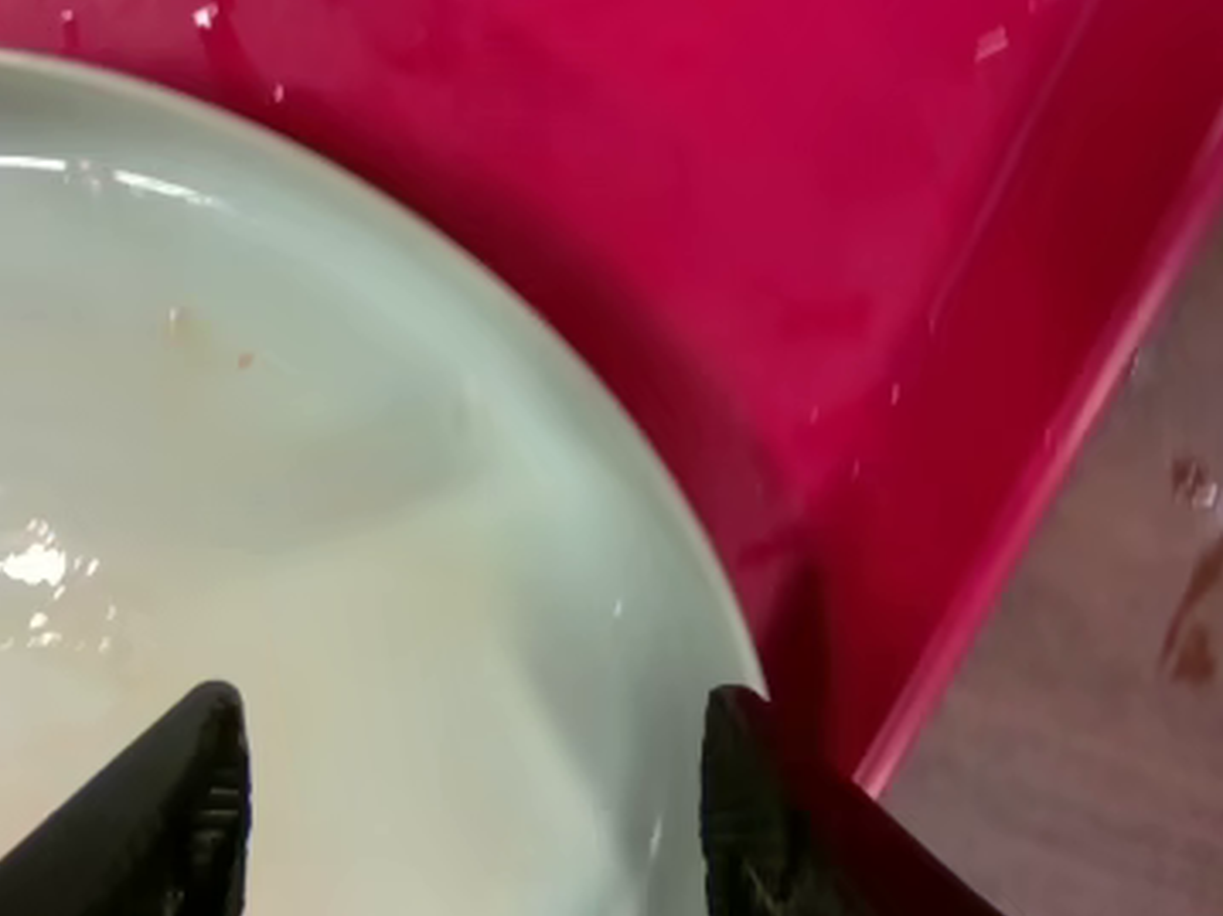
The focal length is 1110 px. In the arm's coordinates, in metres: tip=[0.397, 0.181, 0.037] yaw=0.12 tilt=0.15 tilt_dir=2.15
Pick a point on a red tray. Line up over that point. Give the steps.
Red tray: at (805, 11)
Where the gripper would land: (496, 522)
Gap right in the picture ≈ 0.031 m
Gap up in the picture ≈ 0.059 m
Picture right, in the arm's axes = (cos(yaw), sin(yaw)) = (cos(0.12), sin(0.12)) = (0.993, 0.120)
Picture up, in the arm's axes = (-sin(yaw), cos(yaw)) = (-0.120, 0.993)
Move = gap right × picture right + gap up × picture up = 0.031 × (0.993, 0.120) + 0.059 × (-0.120, 0.993) = (0.024, 0.062) m
New position = tip + move = (0.397, 0.181) + (0.024, 0.062) = (0.421, 0.243) m
Length of the move = √(0.024² + 0.062²) = 0.066 m
Lined up before moving (within 0.02 m)? 0.066 ≥ 0.02, so no
